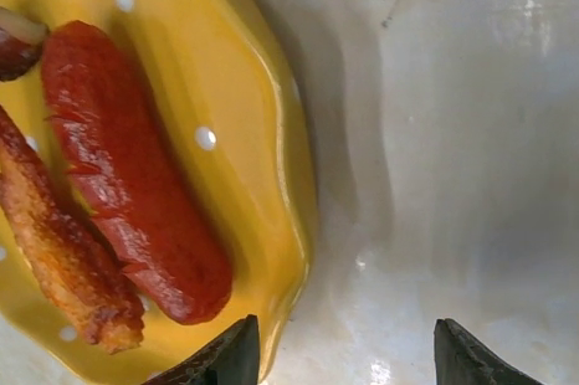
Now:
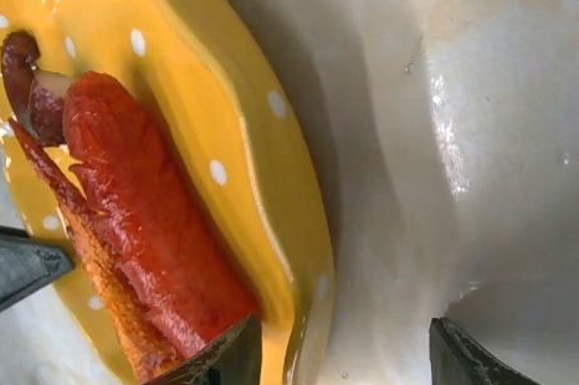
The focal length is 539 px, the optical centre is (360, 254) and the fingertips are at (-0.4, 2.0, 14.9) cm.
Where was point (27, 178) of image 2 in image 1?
out of view
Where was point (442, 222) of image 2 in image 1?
[407, 171]
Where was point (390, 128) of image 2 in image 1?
[360, 79]
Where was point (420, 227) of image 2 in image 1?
[383, 176]
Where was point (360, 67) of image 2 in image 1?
[332, 18]
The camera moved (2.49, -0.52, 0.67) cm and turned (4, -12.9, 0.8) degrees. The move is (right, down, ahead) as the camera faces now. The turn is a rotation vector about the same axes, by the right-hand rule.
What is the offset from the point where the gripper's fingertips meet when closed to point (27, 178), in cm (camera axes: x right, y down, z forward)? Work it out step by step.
Same point in image 1: out of view, so can't triangulate
Estimated depth ≈ 24.2 cm
Right of the camera ≈ -15.1 cm
Down from the camera ≈ -3.5 cm
Offset = (right, down, depth) - fingertips = (-15.1, -3.5, 24.2) - (-0.4, 2.0, 14.9) = (-14.7, -5.5, 9.3) cm
If I closed now, would that point be between the fingertips? no
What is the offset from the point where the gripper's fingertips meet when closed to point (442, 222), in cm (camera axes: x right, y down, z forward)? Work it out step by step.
Same point in image 1: (407, 171)
Lens distortion: small
With the camera's turn undone = (407, 171) rotated by (-4, 12.9, -0.8) degrees = (532, 205)
Shift in x = 532 - 442 = 90 px
Pixels from centre = 532 - 360 = 172 px
Depth = (focal length · move right - pixels from centre · move ahead) / shift = (539 · 2.49 - 172 · 0.67) / 90 = (1342.11 - 115.24) / 90 = 1226.87 / 90 = 13.6 cm
Right of the camera = (x - centre x) · depth / focal length = (442 - 360) · 13.6 / 539 = 2.1 cm
Down from the camera = (y - centre y) · depth / focal length = (222 - 254) · 13.6 / 539 = -0.8 cm
Offset = (right, down, depth) - fingertips = (2.1, -0.8, 13.6) - (-0.4, 2.0, 14.9) = (2.5, -2.8, -1.3) cm
If I closed now, would that point be between the fingertips? no
